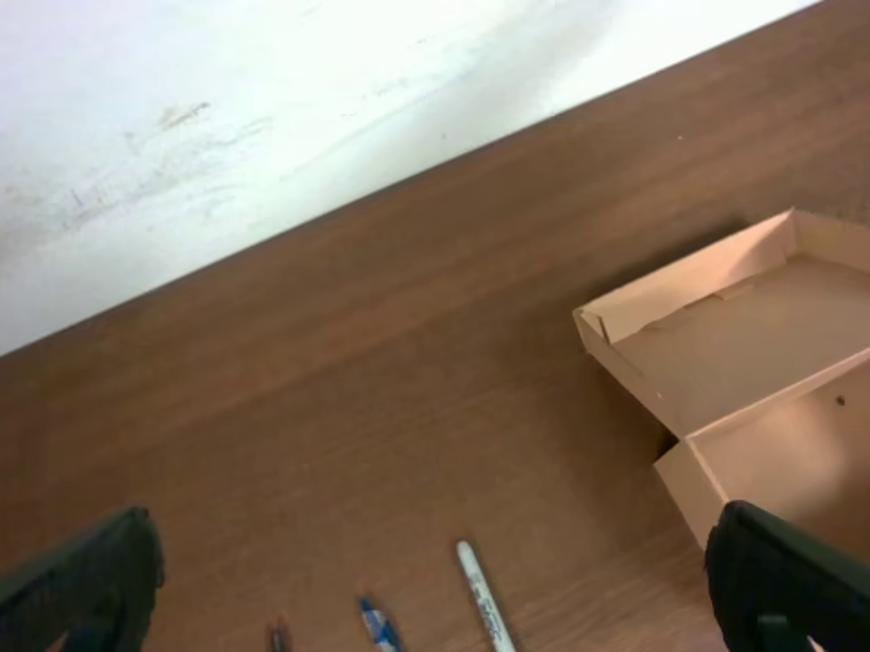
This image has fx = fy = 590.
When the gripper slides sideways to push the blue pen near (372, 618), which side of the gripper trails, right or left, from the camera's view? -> right
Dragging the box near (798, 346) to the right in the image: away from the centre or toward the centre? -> away from the centre
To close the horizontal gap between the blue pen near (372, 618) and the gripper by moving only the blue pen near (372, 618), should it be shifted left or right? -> right
